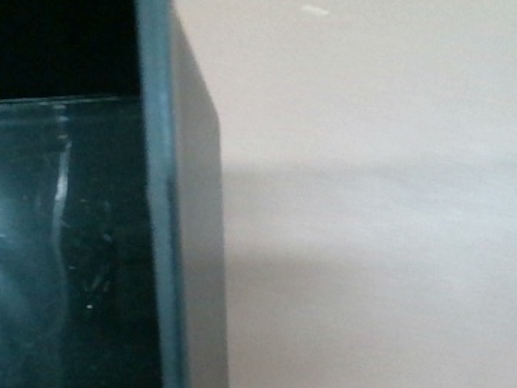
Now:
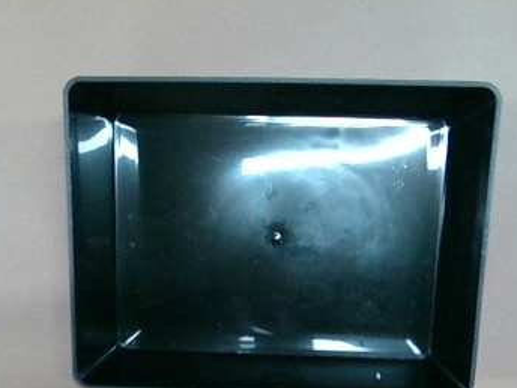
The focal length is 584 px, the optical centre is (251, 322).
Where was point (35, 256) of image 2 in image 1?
out of view
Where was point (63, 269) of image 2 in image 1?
out of view
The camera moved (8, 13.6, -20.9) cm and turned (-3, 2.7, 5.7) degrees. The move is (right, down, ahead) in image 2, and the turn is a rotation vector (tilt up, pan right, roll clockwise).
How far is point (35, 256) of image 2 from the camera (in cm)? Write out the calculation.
Match in image 1: out of view, so can't triangulate
Depth by eye ≈ 56.2 cm
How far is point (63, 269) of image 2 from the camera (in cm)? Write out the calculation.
Match in image 1: out of view, so can't triangulate
Depth by eye ≈ 56.3 cm
